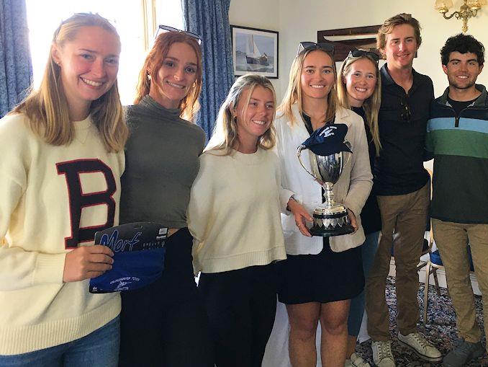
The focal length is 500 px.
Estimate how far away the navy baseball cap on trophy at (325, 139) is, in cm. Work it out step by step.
Edges: (300, 149), (349, 142)
Actual span ≈ 18.5 cm
Apparent span = √((349 − 300)² + (149 − 142)²) = 49 px
Depth = focal length × actual span ÷ apparent span = 500 × 18.5 ÷ 49 = 188.8 cm
